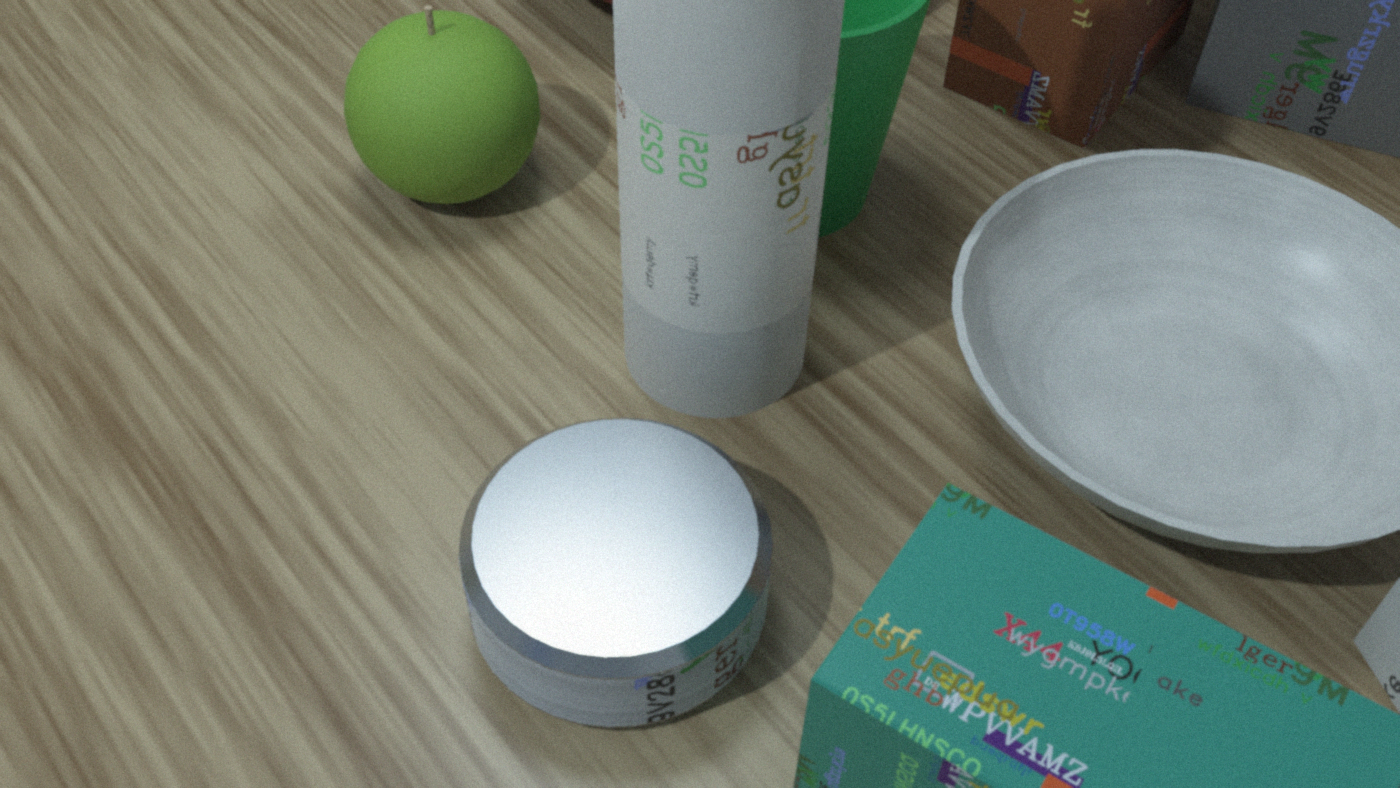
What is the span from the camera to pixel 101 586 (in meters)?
0.403

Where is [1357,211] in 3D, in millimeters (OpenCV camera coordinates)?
(217, -60, 460)

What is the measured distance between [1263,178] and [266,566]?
1.137ft

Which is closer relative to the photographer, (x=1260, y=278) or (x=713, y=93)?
(x=713, y=93)

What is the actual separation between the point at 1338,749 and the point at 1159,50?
0.348 m

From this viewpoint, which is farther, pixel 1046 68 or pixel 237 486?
pixel 1046 68

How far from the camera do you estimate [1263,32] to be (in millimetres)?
521

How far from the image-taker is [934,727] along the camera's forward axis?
29.5 centimetres

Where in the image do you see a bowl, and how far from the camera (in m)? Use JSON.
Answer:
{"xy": [1194, 346], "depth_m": 0.466}

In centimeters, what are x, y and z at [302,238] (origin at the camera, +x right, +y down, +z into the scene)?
(-14.1, -5.5, 49.7)

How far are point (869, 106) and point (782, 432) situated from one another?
0.110m

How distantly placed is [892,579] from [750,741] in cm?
8.2

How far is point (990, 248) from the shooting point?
45.6 cm

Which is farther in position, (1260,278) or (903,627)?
(1260,278)

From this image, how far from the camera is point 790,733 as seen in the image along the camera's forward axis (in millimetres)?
377

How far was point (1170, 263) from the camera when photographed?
1.583ft

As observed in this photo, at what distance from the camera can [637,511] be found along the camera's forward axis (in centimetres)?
38.1

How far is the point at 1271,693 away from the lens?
0.989 ft
